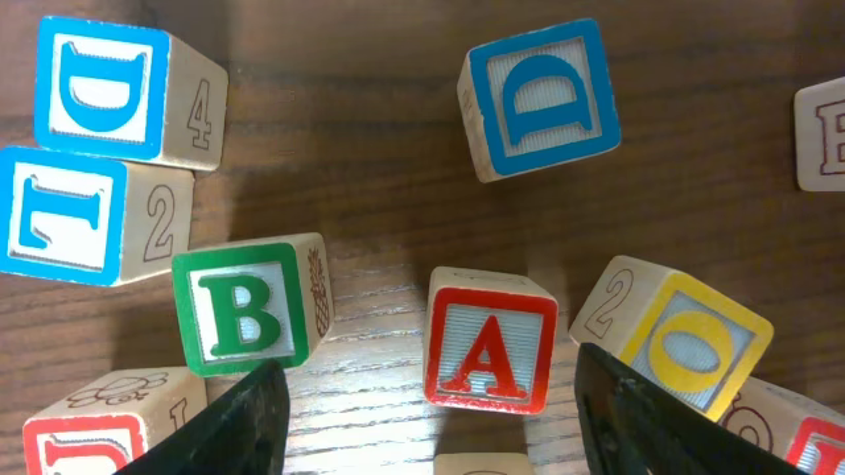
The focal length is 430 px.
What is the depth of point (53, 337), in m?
0.13
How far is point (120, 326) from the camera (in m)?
0.13
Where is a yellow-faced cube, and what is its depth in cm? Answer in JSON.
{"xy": [679, 331], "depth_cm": 10.0}
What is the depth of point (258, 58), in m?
0.13
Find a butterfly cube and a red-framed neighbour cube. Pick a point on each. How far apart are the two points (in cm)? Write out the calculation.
Butterfly cube: at (93, 433), depth ~ 10.3 cm
Red-framed neighbour cube: at (491, 325), depth ~ 10.0 cm
Offset in the image plane ~ 10.0 cm
Depth offset = 10.3 - 10.0 = 0.3 cm
Total distance = sqrt(offset in the image plane**2 + depth offset**2) = sqrt(10.0**2 + 0.3**2) = 10.0 cm
